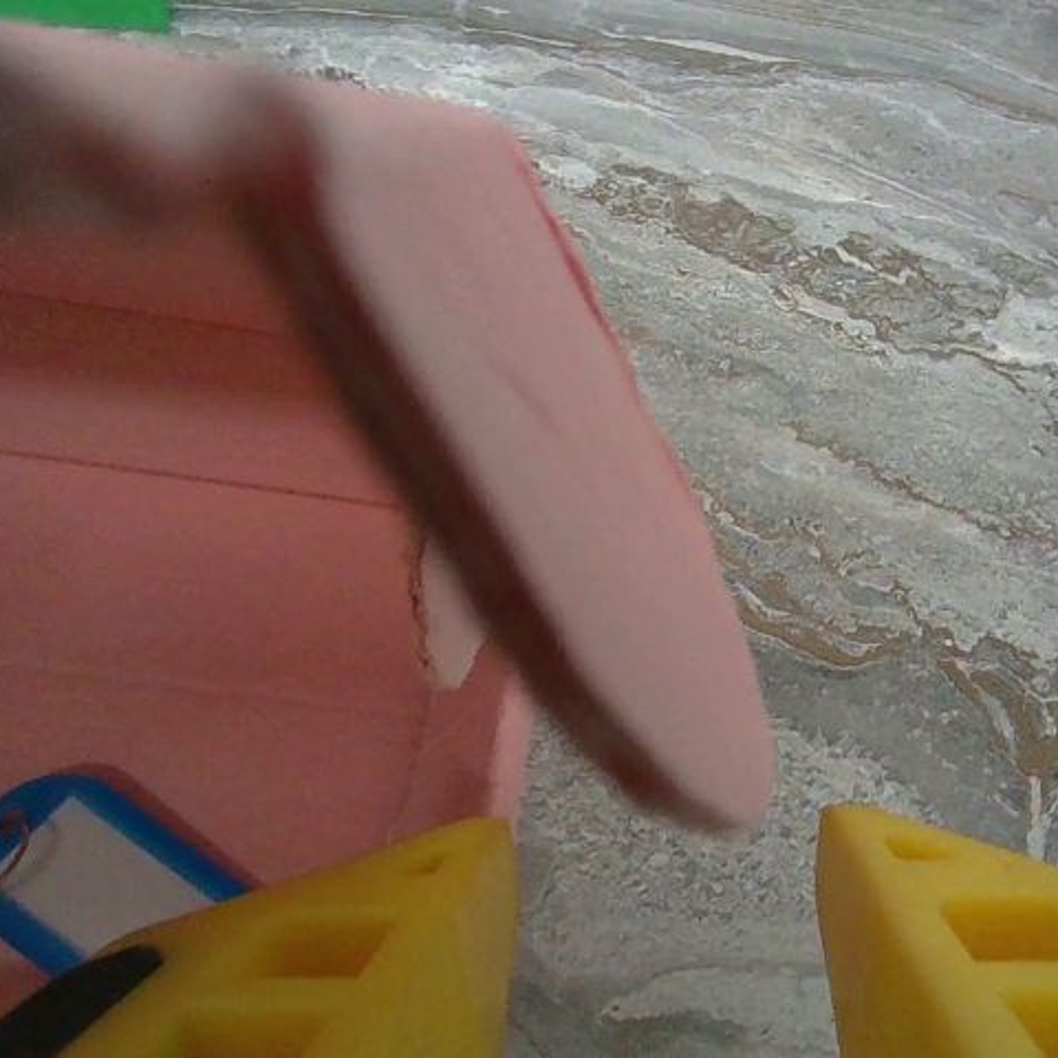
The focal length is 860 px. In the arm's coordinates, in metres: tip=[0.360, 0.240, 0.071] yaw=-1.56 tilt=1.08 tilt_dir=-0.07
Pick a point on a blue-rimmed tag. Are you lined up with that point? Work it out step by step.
Blue-rimmed tag: at (60, 862)
Going straight down, the gripper lands at: (622, 949)
Error right in the picture ≈ -0.086 m
Error up in the picture ≈ 0.010 m
Picture right, in the arm's axes = (cos(yaw), sin(yaw)) = (cos(-1.56), sin(-1.56)) = (0.011, -1.000)
Picture up, in the arm's axes = (-sin(yaw), cos(yaw)) = (1.000, 0.011)
Move = error right × picture right + error up × picture up = -0.086 × (0.011, -1.000) + 0.010 × (1.000, 0.011) = (0.009, 0.086) m
Target = tip + move = (0.360, 0.240) + (0.009, 0.086) = (0.369, 0.326) m
Distance to move = √(0.009² + 0.086²) = 0.086 m
Lined up (within 0.02 m)? 0.086 ≥ 0.02, so no
